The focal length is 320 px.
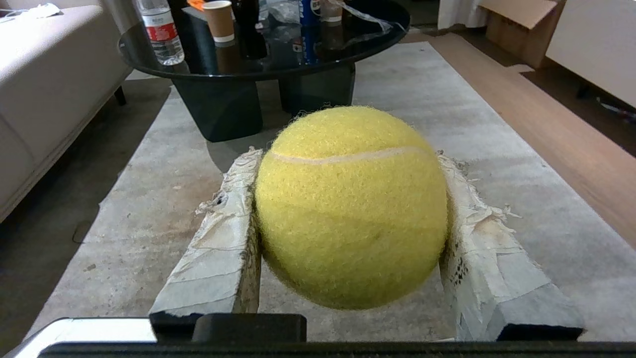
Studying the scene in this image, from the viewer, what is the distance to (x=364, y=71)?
68.24 inches

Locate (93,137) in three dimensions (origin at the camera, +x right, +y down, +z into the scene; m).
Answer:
(-0.984, -0.186, 1.389)

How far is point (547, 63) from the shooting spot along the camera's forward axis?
1.637 meters

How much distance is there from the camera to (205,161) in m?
1.210

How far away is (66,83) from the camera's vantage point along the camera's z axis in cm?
109.0

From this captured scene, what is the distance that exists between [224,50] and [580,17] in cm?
148.2

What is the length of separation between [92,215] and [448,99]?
1488mm

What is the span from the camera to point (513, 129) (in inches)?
49.98

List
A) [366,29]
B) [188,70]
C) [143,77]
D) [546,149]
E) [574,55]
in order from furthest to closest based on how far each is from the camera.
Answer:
[143,77] > [574,55] > [546,149] > [366,29] > [188,70]

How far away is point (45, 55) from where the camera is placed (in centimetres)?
101.3

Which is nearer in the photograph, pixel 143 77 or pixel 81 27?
pixel 81 27

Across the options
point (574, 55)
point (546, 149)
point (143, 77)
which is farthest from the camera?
point (143, 77)

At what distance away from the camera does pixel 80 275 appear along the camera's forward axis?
85.9 cm

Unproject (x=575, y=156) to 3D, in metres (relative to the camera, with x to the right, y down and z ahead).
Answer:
(0.922, -0.086, 1.126)

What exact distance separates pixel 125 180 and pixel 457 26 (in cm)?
218.0

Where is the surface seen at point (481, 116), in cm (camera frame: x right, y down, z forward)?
(69.5, -27.1, 134.5)

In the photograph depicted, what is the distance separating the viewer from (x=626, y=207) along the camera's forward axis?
3.078ft

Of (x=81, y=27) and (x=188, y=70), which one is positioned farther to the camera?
(x=81, y=27)

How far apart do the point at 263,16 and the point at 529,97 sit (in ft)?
4.065

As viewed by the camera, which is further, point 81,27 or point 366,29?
point 81,27

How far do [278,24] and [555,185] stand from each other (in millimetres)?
1029

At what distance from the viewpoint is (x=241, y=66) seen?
30.28 inches

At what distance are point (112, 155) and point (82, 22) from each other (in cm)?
51.2
